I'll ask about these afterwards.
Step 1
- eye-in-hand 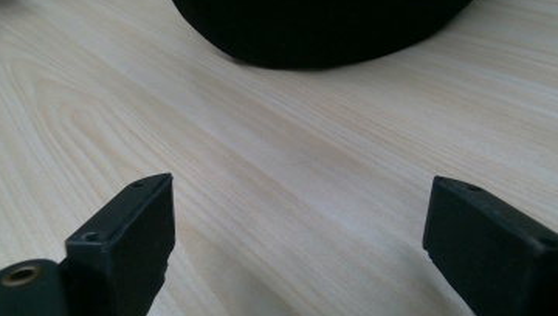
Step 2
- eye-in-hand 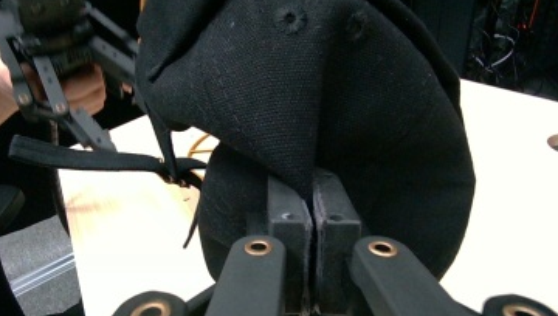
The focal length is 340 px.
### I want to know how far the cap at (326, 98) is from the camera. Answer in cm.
9.4 centimeters.

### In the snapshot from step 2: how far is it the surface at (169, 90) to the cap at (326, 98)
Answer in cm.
4.8 centimeters.

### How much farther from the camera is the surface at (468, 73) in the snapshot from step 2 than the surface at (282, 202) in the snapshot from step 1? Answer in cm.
132.3 centimeters.

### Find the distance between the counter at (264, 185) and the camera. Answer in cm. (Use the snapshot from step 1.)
13.6 centimeters.

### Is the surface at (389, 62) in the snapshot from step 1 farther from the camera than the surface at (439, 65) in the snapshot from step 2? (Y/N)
Y.

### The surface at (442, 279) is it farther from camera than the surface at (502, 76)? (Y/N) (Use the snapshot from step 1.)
N.

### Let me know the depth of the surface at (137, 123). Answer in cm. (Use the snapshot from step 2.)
63.3 centimeters.

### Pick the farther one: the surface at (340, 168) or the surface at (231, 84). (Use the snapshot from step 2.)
The surface at (340, 168).

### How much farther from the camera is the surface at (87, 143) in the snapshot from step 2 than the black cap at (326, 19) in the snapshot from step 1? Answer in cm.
7.3 centimeters.

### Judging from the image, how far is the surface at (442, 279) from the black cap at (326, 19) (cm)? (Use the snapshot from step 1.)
11.3 centimeters.

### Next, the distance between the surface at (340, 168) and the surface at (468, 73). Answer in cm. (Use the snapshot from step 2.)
159.0 centimeters.

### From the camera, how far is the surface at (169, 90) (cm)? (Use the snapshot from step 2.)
10.4 centimeters.

